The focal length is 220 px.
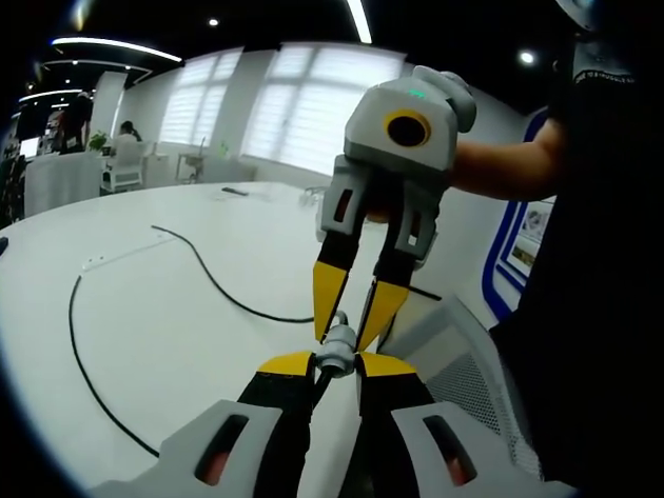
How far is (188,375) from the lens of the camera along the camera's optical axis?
0.211 metres

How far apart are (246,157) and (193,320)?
302.7 cm

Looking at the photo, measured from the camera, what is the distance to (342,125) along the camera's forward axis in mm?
2357

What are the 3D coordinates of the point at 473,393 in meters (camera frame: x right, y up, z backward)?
(0.165, -0.168, -0.180)

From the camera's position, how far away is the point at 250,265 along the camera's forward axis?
0.527 metres

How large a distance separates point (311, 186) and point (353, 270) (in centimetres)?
214.2

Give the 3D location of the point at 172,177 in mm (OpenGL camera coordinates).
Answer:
(-2661, 1206, -2880)

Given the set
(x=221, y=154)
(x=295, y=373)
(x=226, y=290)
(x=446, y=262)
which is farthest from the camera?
(x=221, y=154)

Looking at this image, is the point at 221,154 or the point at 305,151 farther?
the point at 221,154

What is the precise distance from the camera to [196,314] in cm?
31.7

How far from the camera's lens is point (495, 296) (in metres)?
1.653

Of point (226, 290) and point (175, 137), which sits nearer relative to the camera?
point (226, 290)

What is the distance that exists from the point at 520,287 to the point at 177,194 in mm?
2426

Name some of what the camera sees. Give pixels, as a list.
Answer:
- little white plastic cable gland (336, 357)

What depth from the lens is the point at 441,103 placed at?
101mm

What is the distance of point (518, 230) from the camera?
151.9cm

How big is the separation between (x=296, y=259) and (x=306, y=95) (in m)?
2.665

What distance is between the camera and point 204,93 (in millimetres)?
2756
